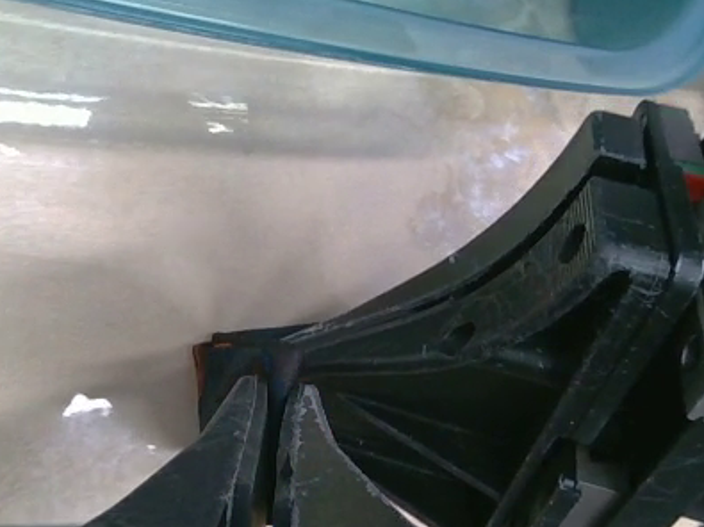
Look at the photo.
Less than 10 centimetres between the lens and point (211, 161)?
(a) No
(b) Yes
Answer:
a
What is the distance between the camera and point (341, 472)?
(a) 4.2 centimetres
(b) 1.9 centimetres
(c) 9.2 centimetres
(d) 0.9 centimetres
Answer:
c
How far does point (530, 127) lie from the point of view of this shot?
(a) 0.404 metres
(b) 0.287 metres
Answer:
b
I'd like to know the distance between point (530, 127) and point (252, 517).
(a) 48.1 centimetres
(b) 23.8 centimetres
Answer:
b
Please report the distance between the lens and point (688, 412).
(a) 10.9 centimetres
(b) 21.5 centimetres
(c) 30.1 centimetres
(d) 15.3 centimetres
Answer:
a
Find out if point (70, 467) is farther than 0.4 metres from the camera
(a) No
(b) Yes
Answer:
a
